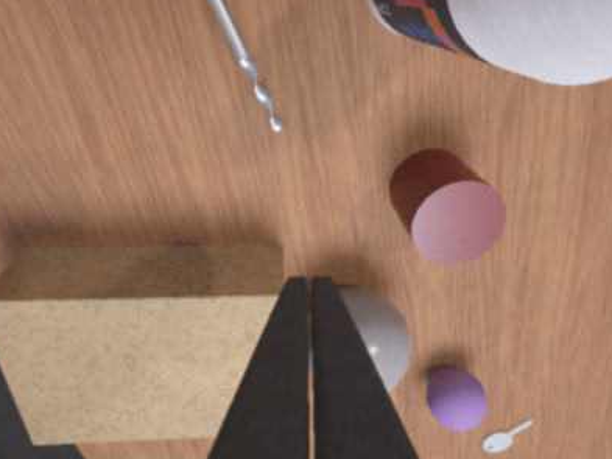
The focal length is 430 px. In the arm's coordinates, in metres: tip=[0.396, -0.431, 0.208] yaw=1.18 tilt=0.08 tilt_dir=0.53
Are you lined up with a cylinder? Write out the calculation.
Cylinder: pixel (446, 207)
Where the gripper would land: (293, 157)
Offset right in the image ~ 0.073 m
Offset up in the image ~ -0.011 m
Image right, in the arm's axes = (cos(yaw), sin(yaw)) = (cos(1.18), sin(1.18)) = (0.381, 0.925)
Image up, in the arm's axes = (-sin(yaw), cos(yaw)) = (-0.925, 0.381)
Move = offset right * image right + offset up * image up = 0.073 * (0.381, 0.925) + (-0.011) * (-0.925, 0.381) = (0.038, 0.063) m
Goal = tip + move = (0.396, -0.431) + (0.038, 0.063) = (0.434, -0.368) m
Distance to move = sqrt(0.038**2 + 0.063**2) = 0.074 m
Lined up (within 0.02 m)? 0.074 >= 0.02, so no
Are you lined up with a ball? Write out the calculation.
Ball: pixel (457, 399)
Where the gripper would land: (293, 157)
Offset right in the image ~ 0.109 m
Offset up in the image ~ -0.168 m
Image right, in the arm's axes = (cos(yaw), sin(yaw)) = (cos(1.18), sin(1.18)) = (0.381, 0.925)
Image up, in the arm's axes = (-sin(yaw), cos(yaw)) = (-0.925, 0.381)
Move = offset right * image right + offset up * image up = 0.109 * (0.381, 0.925) + (-0.168) * (-0.925, 0.381) = (0.197, 0.037) m
Goal = tip + move = (0.396, -0.431) + (0.197, 0.037) = (0.593, -0.394) m
Distance to move = sqrt(0.197**2 + 0.037**2) = 0.200 m
Lined up (within 0.02 m)? 0.200 >= 0.02, so no
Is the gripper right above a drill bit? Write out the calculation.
Drill bit: pixel (242, 53)
Where the gripper would land: (293, 157)
Offset right in the image ~ -0.023 m
Offset up in the image ~ 0.056 m
Image right, in the arm's axes = (cos(yaw), sin(yaw)) = (cos(1.18), sin(1.18)) = (0.381, 0.925)
Image up, in the arm's axes = (-sin(yaw), cos(yaw)) = (-0.925, 0.381)
Move = offset right * image right + offset up * image up = -0.023 * (0.381, 0.925) + 0.056 * (-0.925, 0.381) = (-0.061, 0.000) m
Goal = tip + move = (0.396, -0.431) + (-0.061, 0.000) = (0.335, -0.431) m
Distance to move = sqrt((-0.061)**2 + 0.000**2) = 0.061 m
Lined up (within 0.02 m)? 0.061 >= 0.02, so no
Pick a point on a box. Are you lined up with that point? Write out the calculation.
Box: pixel (128, 336)
Where the gripper would land: (293, 157)
Offset right in the image ~ -0.091 m
Offset up in the image ~ -0.080 m
Image right, in the arm's axes = (cos(yaw), sin(yaw)) = (cos(1.18), sin(1.18)) = (0.381, 0.925)
Image up, in the arm's axes = (-sin(yaw), cos(yaw)) = (-0.925, 0.381)
Move = offset right * image right + offset up * image up = -0.091 * (0.381, 0.925) + (-0.080) * (-0.925, 0.381) = (0.039, -0.115) m
Goal = tip + move = (0.396, -0.431) + (0.039, -0.115) = (0.435, -0.546) m
Distance to move = sqrt(0.039**2 + (-0.115)**2) = 0.121 m
Lined up (within 0.02 m)? 0.121 >= 0.02, so no
